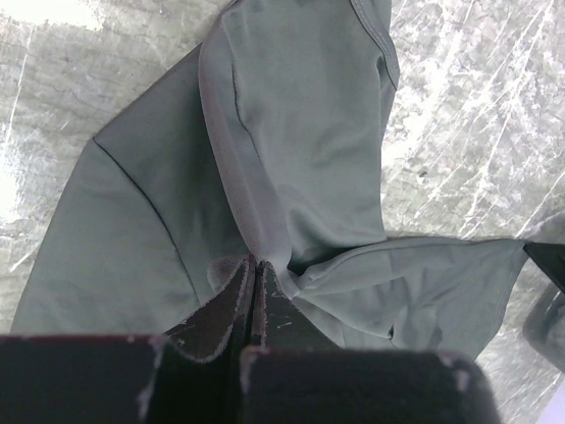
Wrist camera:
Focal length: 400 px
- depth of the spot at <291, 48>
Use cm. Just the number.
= 26.9
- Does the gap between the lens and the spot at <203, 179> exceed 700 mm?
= no
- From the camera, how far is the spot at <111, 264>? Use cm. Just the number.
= 26.6
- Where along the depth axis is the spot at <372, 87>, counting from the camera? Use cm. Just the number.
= 30.0
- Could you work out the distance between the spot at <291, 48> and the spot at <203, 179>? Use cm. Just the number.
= 10.6
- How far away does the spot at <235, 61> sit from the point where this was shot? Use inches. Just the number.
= 9.9
